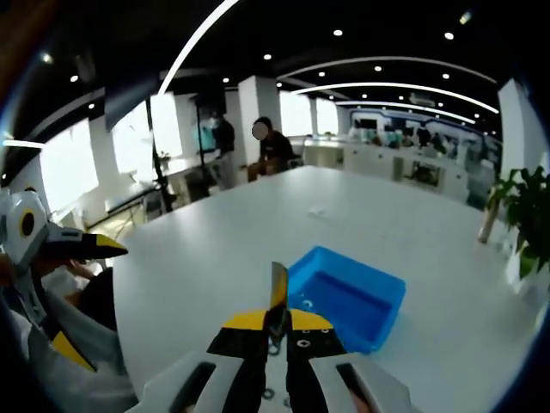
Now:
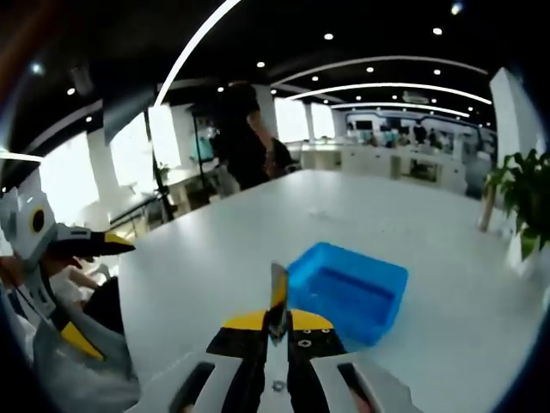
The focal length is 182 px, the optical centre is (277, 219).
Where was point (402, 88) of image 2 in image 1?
[409, 89]
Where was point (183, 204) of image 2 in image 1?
[182, 194]
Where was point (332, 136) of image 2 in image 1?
[335, 132]
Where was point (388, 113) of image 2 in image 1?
[393, 113]
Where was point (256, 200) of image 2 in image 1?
[256, 196]
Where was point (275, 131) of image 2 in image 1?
[278, 124]
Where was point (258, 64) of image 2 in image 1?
[264, 57]
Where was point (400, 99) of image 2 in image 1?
[407, 100]
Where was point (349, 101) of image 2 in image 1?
[355, 98]
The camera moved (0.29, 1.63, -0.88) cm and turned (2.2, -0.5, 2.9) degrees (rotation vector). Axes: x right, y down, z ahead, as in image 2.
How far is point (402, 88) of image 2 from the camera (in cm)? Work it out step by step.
Match in image 1: (409, 89)
Lens distortion: too large to triangulate
Depth by eye ≈ 296.8 cm
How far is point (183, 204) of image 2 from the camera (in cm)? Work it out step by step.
Match in image 1: (182, 194)
Lens distortion: too large to triangulate
Depth by eye ≈ 258.7 cm
